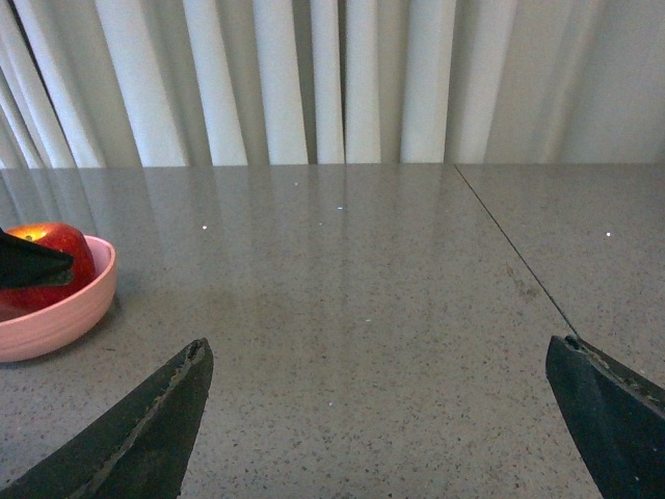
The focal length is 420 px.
TCP to the apple along tool axis = 22.0 cm
the bowl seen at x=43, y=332 sideways distance from gripper = Left: 21.4 cm
the apple L/R of the gripper = Left
forward gap from the jaw tips along the approach axis to the bowl = 14.8 cm
